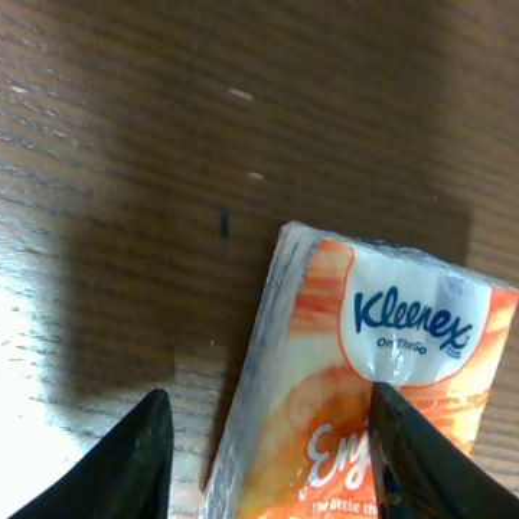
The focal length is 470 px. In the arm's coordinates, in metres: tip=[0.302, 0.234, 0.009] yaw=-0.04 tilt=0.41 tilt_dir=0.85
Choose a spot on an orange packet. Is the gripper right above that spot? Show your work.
Orange packet: pixel (379, 315)
Going straight down, the gripper lands at: (261, 429)
Offset right in the image ≈ 0.021 m
Offset up in the image ≈ 0.025 m
Image right, in the arm's axes = (cos(yaw), sin(yaw)) = (cos(-0.04), sin(-0.04)) = (0.999, -0.040)
Image up, in the arm's axes = (-sin(yaw), cos(yaw)) = (0.040, 0.999)
Move = offset right × image right + offset up × image up = 0.021 × (0.999, -0.040) + 0.025 × (0.040, 0.999) = (0.022, 0.024) m
Target = tip + move = (0.302, 0.234) + (0.022, 0.024) = (0.324, 0.258) m
Length of the move = √(0.022² + 0.024²) = 0.033 m
Lined up (within 0.02 m)? 0.033 ≥ 0.02, so no
